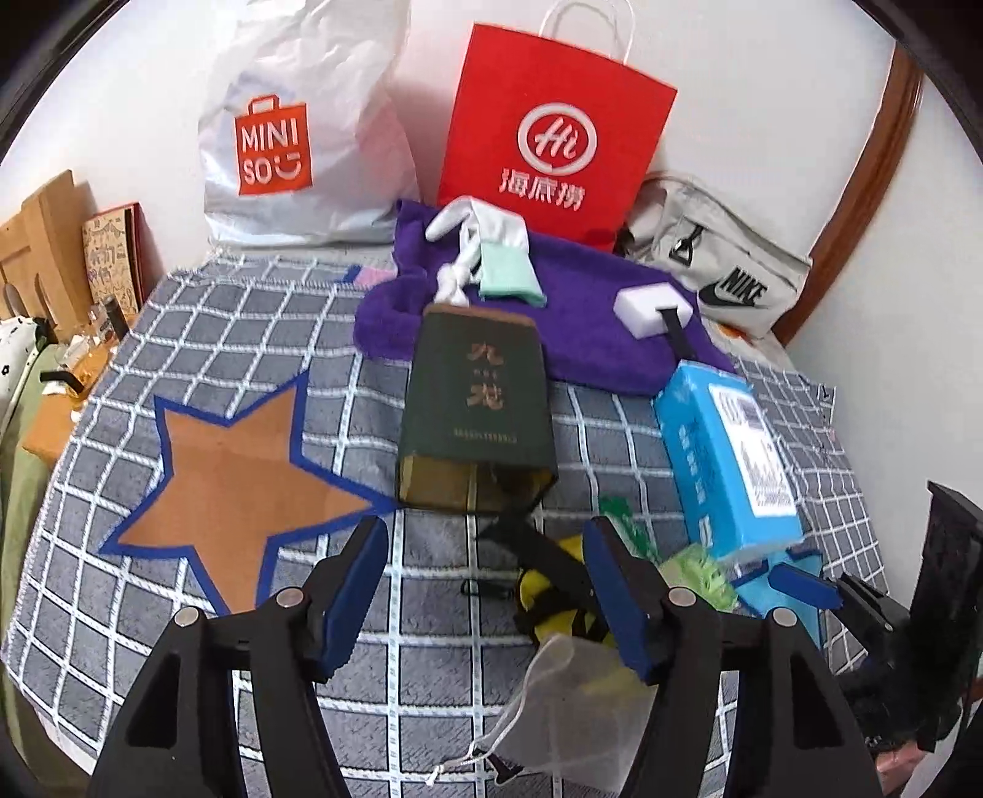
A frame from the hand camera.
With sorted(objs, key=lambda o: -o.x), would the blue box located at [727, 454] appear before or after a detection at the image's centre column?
before
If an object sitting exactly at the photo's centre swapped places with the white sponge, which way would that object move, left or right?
right
